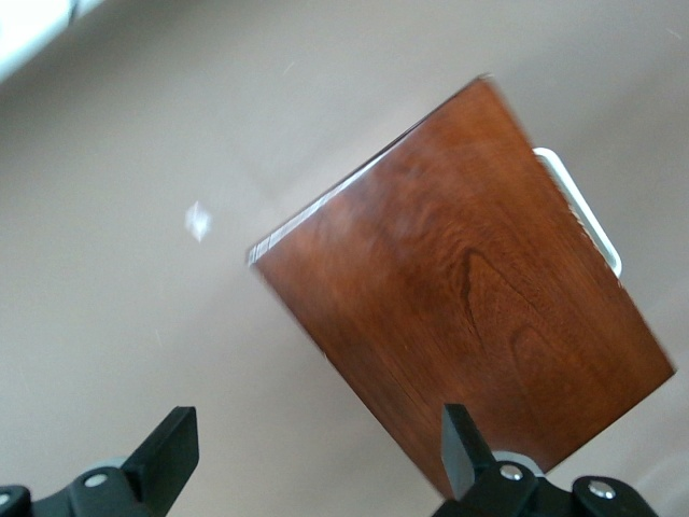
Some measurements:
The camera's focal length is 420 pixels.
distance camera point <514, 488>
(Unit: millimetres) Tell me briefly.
Point <514, 488> sits 99 millimetres from the camera.
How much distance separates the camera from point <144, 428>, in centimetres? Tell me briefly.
Measured from the camera, point <144, 428> is 57.8 centimetres away.
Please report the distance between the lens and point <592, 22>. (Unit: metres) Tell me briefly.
Seen from the camera, point <592, 22> lies at a depth of 0.560 metres.
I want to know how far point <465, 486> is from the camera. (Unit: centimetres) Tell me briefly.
Point <465, 486> has a depth from the camera of 12.2 centimetres.
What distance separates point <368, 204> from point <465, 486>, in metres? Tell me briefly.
As the crow flies, point <368, 204> to point <465, 486> is 0.264 metres.
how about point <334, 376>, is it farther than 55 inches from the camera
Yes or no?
No.
